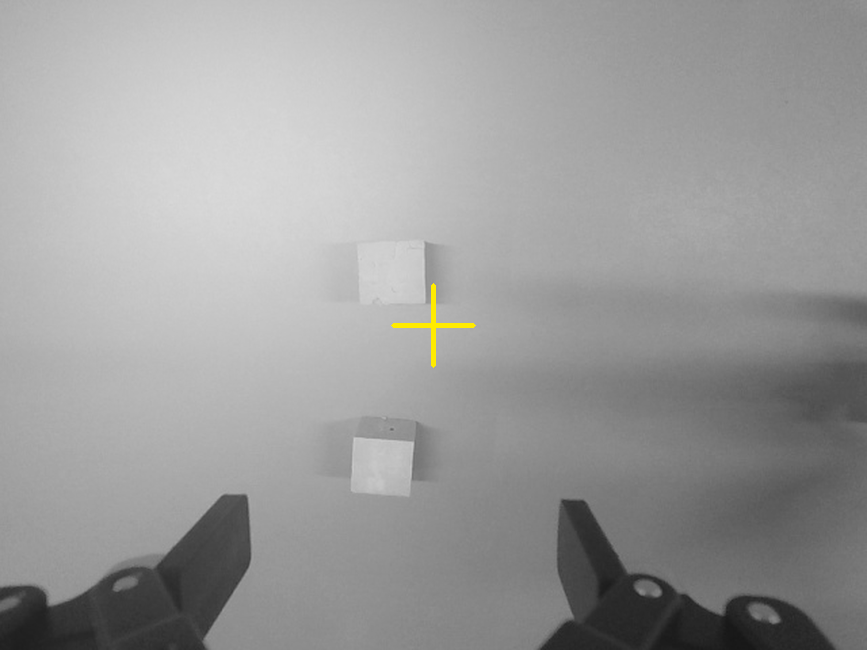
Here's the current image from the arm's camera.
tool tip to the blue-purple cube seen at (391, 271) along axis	33.1cm
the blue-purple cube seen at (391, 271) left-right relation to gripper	left
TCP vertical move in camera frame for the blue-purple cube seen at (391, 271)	up
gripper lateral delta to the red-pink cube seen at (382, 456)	4.5cm to the left
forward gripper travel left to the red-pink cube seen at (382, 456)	34.8cm
